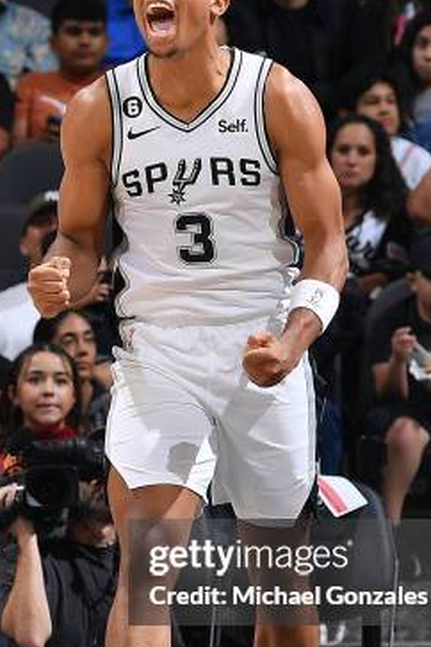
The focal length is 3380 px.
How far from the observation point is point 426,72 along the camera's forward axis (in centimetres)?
1594

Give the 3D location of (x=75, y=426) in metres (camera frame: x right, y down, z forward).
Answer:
(-0.50, 0.37, 11.98)

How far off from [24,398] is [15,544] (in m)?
1.33

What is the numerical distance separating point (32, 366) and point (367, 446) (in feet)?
5.08

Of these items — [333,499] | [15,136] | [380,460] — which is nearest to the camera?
[333,499]

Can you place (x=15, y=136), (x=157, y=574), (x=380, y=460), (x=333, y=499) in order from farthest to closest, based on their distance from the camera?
(x=15, y=136), (x=380, y=460), (x=333, y=499), (x=157, y=574)

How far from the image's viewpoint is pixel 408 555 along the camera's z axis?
1278cm

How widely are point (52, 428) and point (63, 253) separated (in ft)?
11.7

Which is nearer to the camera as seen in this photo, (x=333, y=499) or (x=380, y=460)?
(x=333, y=499)

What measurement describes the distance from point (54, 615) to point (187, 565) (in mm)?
545

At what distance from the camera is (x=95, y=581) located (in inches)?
426

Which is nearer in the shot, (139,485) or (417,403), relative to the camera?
(139,485)

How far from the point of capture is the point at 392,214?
14529 mm

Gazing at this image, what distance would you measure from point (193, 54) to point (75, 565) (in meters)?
3.06

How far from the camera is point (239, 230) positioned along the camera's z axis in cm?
817

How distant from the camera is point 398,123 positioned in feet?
51.5

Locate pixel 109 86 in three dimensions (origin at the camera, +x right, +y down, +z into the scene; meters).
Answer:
(-0.26, -0.58, 8.30)

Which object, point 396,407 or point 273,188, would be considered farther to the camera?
point 396,407

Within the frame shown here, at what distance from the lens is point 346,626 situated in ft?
40.7

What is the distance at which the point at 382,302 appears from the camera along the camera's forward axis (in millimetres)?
13604

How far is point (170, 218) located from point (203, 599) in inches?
127

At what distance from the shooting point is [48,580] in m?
10.7

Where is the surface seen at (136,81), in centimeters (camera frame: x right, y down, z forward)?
(-19, -59, 826)
